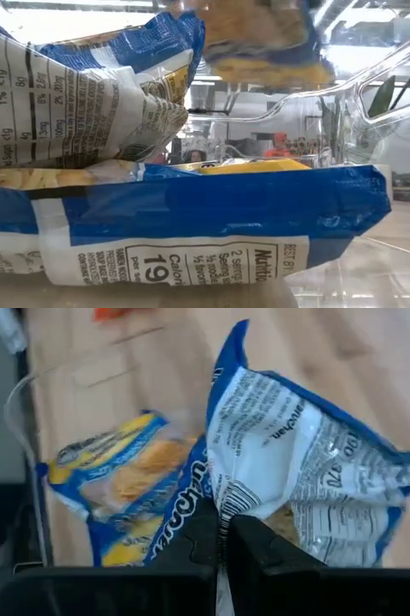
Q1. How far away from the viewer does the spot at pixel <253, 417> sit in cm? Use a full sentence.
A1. The image puts the spot at pixel <253, 417> at a depth of 10.9 cm.

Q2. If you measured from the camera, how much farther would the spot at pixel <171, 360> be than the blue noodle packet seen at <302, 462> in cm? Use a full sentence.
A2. From the viewpoint, the spot at pixel <171, 360> is farther than the blue noodle packet seen at <302, 462> by approximately 22.6 cm.

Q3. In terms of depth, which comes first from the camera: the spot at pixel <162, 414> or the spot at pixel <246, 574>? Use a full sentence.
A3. For the spot at pixel <162, 414> versus the spot at pixel <246, 574>, closer to the camera is the spot at pixel <246, 574>.

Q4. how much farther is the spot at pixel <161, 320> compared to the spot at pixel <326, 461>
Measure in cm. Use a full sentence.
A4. The depth of the spot at pixel <161, 320> minus the depth of the spot at pixel <326, 461> comes out to 24.4 cm.

